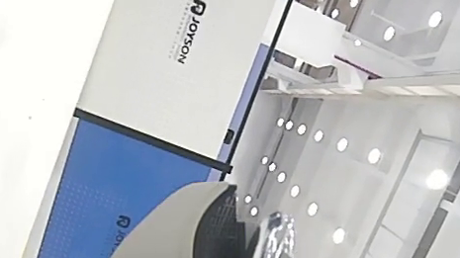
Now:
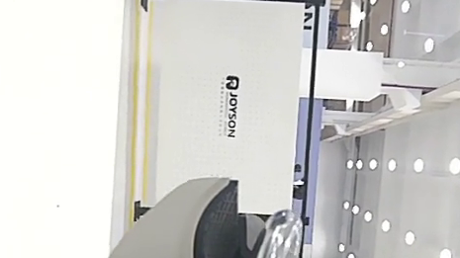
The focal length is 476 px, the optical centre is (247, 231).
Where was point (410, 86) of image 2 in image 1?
[359, 67]
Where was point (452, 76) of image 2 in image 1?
[399, 72]
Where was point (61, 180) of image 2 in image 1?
[41, 92]
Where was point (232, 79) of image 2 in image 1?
[199, 4]
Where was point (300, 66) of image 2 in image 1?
[270, 14]
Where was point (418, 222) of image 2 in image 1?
[325, 197]
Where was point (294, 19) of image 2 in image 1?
out of view
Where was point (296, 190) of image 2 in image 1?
[227, 135]
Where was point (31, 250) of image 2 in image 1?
out of view
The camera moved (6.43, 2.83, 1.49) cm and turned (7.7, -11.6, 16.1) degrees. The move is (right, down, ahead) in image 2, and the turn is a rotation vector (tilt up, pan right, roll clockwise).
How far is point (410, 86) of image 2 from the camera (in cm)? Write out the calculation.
In image 1: (359, 67)
Lens distortion: small
With the camera's turn undone = (359, 67) rotated by (-7.7, 11.6, -16.1) degrees = (415, 89)
Shift in x = 415 - 410 = 5 px, too small to triangulate
Depth by eye ≈ 582.0 cm
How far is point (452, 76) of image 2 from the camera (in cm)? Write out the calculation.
In image 1: (399, 72)
Lens distortion: small
With the camera's turn undone = (399, 72) rotated by (-7.7, 11.6, -16.1) degrees = (459, 80)
Shift in x = 459 - 452 = 7 px, too small to triangulate
Depth by eye ≈ 542.9 cm
